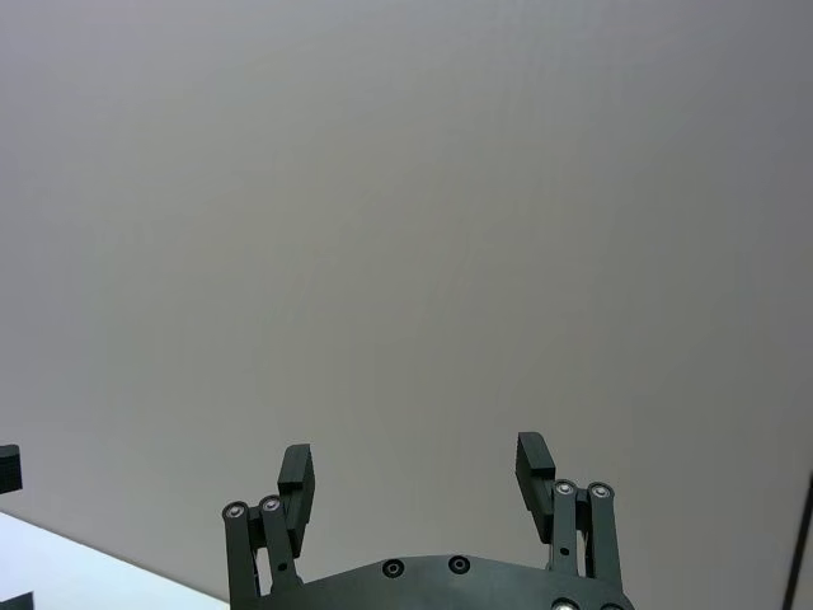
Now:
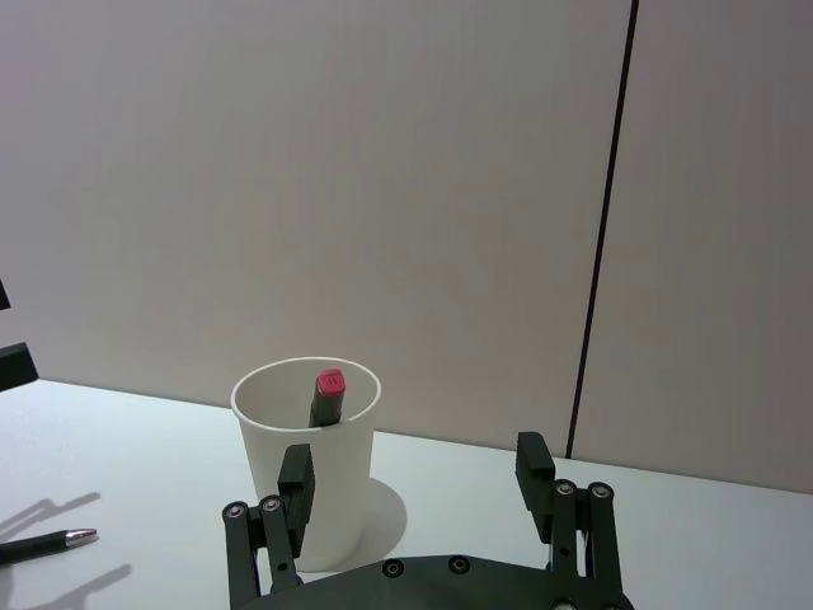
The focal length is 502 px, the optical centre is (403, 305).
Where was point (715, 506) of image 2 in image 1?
out of view
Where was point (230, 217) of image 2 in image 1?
[311, 378]
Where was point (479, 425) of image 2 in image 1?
out of view
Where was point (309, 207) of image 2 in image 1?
[412, 383]
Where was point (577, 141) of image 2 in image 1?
[797, 360]
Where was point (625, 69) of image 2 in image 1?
out of view
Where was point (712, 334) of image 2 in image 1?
out of view
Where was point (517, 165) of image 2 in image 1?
[705, 377]
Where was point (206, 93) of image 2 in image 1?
[314, 234]
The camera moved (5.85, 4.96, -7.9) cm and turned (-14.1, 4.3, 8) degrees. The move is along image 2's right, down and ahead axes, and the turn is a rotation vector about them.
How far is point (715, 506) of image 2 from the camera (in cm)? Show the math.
In image 1: out of view, so can't triangulate
Depth ~ 37.0 cm
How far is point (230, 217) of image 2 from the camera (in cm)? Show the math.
In image 1: (311, 378)
Lens distortion: small
With the camera's turn undone = (311, 378) rotated by (14.1, -4.3, -8) degrees = (275, 269)
Parallax in y = 269 - 217 = 52 px
Pixels from centre = 269 - 305 = -36 px
Depth = (focal length * move down - pixels from centre * move ahead) / parallax = (502 * 4.96 - (-36) * (-7.9)) / 52 = (2489.92 - 284.4) / 52 = 2205.52 / 52 = 42.4 cm
